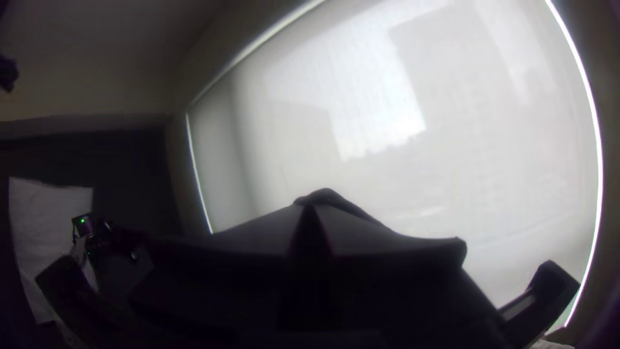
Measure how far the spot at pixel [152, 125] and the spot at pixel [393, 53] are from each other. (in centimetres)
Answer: 169.5 cm
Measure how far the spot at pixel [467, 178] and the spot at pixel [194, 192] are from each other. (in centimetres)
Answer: 146.0 cm
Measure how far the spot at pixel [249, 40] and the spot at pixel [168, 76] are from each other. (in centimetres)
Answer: 95.1 cm
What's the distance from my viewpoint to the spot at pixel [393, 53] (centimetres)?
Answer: 60.9 cm
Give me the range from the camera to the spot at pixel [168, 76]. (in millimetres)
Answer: 1383 mm
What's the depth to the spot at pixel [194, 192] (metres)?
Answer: 1.298 m
